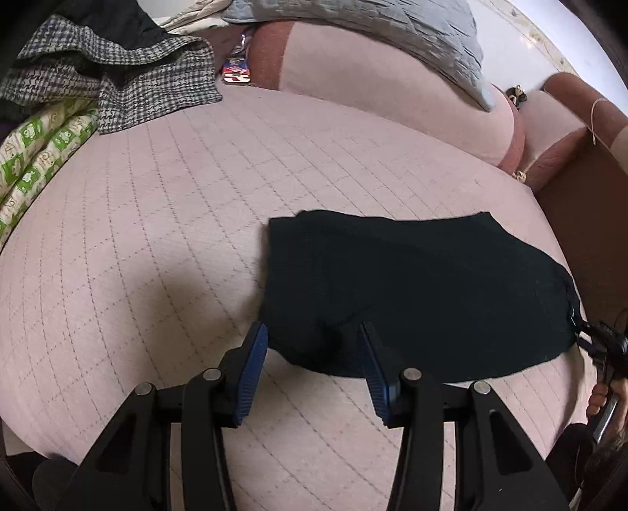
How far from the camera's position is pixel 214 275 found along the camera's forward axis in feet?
0.605

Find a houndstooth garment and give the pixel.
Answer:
[117, 74]

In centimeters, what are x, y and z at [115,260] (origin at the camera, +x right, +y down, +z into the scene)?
(-17.8, -0.3, 16.6)

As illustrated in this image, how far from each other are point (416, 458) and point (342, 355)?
127mm

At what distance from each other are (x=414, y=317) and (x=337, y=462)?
0.133m

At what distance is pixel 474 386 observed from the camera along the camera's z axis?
63mm

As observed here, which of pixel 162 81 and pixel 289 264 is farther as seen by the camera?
pixel 162 81

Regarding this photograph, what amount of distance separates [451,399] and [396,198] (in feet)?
0.863

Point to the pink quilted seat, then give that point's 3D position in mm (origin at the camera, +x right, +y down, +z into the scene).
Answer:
[156,235], at (-143, -26, 190)

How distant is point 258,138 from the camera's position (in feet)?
0.969

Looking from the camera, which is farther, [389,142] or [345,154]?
[389,142]

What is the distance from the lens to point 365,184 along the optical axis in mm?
285

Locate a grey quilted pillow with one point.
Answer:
[399, 21]

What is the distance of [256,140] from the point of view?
29.4 centimetres

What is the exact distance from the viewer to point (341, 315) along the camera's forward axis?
0.179 metres

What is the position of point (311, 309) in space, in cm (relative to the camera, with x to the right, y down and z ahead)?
(0.0, 3.4, 17.7)

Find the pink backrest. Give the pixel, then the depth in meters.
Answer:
(392, 90), 0.424 meters

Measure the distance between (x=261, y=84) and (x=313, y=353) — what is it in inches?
22.14

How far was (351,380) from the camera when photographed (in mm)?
162

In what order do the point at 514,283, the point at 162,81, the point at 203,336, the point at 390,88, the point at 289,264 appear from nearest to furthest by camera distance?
the point at 203,336 < the point at 289,264 < the point at 514,283 < the point at 162,81 < the point at 390,88

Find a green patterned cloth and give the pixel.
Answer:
(35,157)

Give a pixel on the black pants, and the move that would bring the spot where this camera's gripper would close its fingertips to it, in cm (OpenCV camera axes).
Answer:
[412, 291], offset (9.1, -1.0, 7.4)

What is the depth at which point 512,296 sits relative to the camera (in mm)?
235
